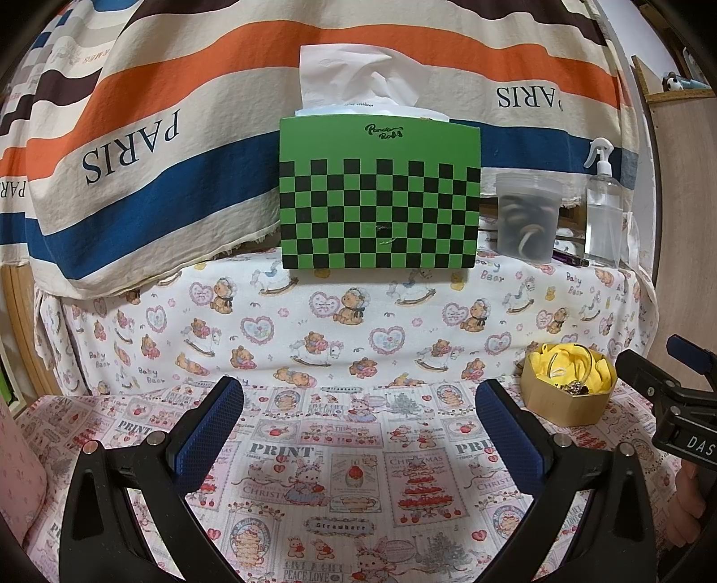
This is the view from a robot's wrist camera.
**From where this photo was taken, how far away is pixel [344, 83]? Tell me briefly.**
About 9.0 in.

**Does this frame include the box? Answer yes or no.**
Yes.

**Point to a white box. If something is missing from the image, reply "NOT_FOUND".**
NOT_FOUND

